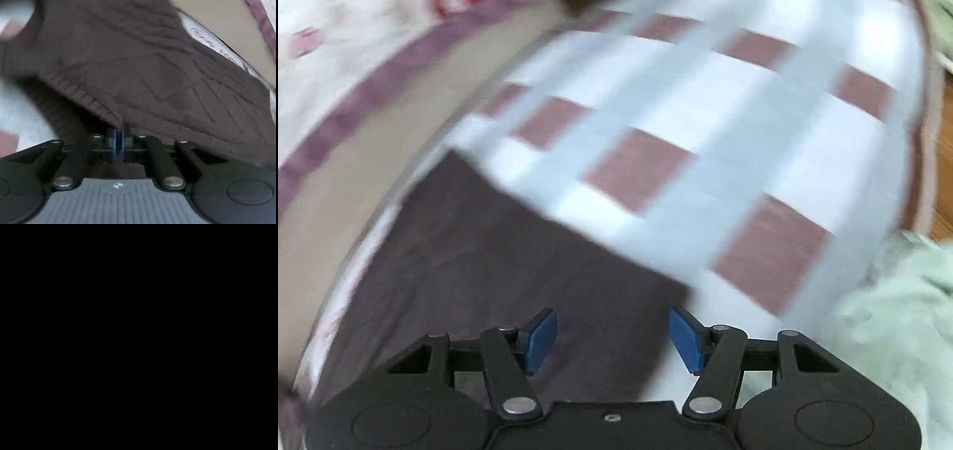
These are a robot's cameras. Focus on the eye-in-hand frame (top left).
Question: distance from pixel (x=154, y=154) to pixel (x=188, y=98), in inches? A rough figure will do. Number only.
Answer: 8

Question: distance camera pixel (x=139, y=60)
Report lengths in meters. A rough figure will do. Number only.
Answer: 0.25

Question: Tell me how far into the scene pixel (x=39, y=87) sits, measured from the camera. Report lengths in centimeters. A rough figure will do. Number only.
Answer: 16

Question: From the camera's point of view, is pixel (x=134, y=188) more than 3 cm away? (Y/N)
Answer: Y

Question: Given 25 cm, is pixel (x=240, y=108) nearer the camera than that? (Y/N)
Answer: N

